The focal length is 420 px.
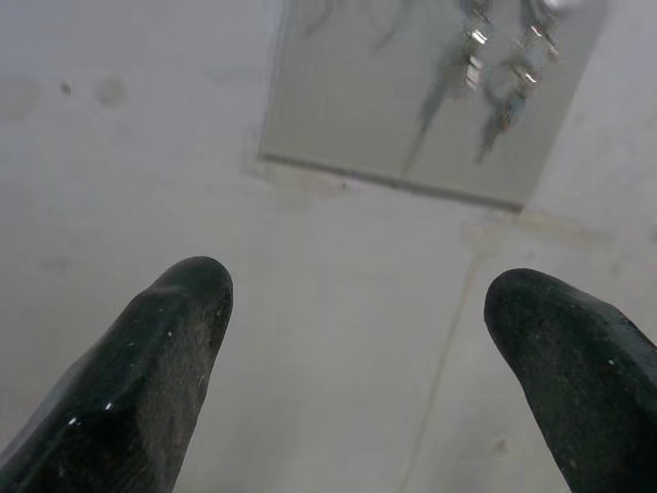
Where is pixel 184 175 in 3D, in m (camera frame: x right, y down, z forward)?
(-0.158, -0.076, 0.439)

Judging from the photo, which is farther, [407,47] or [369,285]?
[369,285]

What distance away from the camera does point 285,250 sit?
47.6cm

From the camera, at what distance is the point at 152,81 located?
40.2 centimetres

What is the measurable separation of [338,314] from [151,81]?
0.324m

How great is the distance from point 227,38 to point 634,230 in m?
0.496

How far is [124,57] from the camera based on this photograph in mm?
393

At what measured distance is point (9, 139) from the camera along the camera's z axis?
16.47 inches

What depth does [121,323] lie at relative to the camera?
0.069 m

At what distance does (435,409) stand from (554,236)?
282mm

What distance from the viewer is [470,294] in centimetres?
50.8

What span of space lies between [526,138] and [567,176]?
0.227ft

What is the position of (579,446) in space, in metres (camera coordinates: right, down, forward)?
(0.042, 0.034, 0.071)

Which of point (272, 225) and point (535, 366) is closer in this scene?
point (535, 366)

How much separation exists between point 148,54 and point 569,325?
1.421ft

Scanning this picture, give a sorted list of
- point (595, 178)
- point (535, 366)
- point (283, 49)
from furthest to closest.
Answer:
point (595, 178) → point (283, 49) → point (535, 366)

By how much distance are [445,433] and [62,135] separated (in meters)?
0.608

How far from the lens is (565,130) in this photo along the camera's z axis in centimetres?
43.3

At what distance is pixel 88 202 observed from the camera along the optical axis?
0.448m

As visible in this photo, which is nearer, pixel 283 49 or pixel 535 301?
pixel 535 301

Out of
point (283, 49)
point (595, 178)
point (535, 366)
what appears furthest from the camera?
point (595, 178)

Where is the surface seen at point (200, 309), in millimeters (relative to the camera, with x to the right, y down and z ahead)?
(-26, 12, 80)

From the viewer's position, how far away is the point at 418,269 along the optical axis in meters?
0.491
